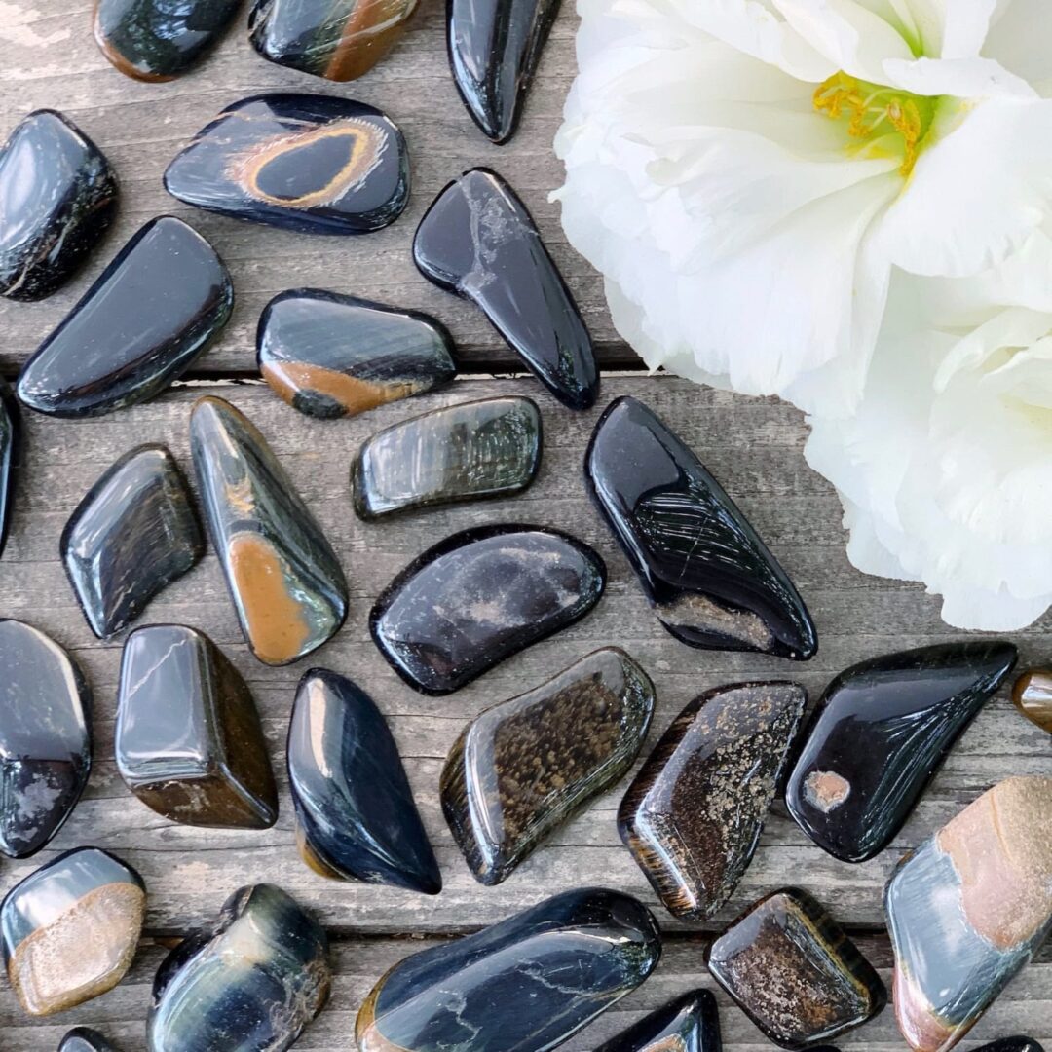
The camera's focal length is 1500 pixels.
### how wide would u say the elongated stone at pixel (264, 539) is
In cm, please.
Roughly 1.4cm.

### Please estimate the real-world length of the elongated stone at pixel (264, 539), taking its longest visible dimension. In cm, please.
Roughly 3.7cm.

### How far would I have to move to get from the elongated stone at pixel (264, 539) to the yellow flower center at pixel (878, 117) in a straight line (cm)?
Estimated: 9.4cm.

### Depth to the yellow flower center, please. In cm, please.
It's about 16.1cm away.

